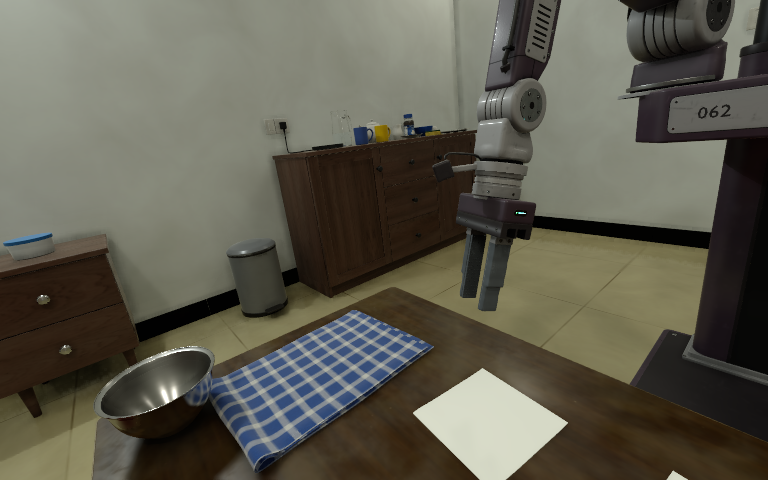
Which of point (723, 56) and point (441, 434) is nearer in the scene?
point (441, 434)

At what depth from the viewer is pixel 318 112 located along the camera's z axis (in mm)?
2111

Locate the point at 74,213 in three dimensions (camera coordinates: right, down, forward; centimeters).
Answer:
(-133.9, -11.5, 145.9)

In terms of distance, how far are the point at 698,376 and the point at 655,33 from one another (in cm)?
70.9

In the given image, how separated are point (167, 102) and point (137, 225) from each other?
0.604 meters

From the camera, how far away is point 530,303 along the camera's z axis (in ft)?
5.209

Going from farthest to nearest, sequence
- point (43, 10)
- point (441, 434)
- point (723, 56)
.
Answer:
point (43, 10)
point (723, 56)
point (441, 434)

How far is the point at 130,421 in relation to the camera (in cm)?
42.8

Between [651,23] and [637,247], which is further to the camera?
[637,247]

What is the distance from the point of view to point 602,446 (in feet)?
1.287

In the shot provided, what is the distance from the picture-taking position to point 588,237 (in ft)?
7.667

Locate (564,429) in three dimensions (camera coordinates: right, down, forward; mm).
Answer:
(224, 236, 419)

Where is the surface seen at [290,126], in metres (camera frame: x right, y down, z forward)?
(-0.557, -0.676, 2.010)

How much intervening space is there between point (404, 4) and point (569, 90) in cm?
129.7

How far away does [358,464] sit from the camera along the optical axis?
40.7cm

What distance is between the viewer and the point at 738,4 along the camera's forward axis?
1609mm

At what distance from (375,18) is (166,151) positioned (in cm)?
159.1

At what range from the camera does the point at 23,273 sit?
112.2 cm

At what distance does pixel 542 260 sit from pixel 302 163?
1509mm

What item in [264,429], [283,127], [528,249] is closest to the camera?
[264,429]

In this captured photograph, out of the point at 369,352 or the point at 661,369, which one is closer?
the point at 369,352

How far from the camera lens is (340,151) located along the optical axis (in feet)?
5.769

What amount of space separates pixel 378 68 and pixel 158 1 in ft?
4.212
